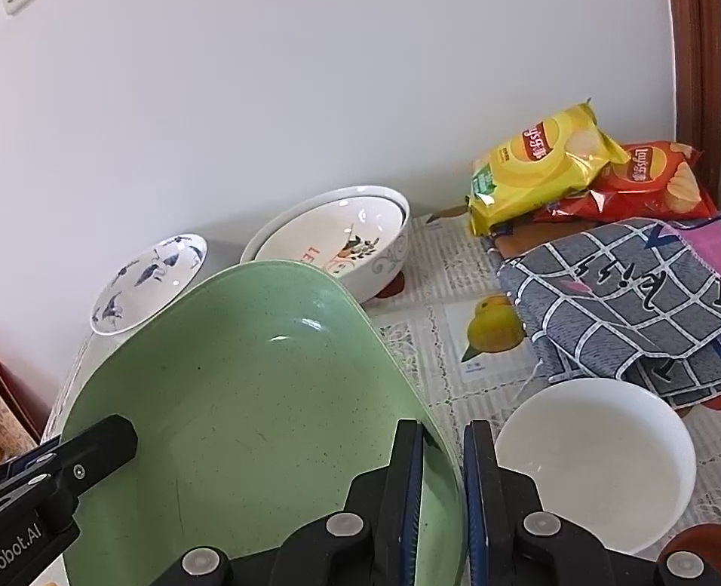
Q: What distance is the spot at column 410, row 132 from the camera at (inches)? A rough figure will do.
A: 22 inches
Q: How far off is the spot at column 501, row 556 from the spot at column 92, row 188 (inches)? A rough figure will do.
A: 27 inches
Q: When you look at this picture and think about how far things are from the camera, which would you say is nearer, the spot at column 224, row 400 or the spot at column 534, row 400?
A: the spot at column 224, row 400
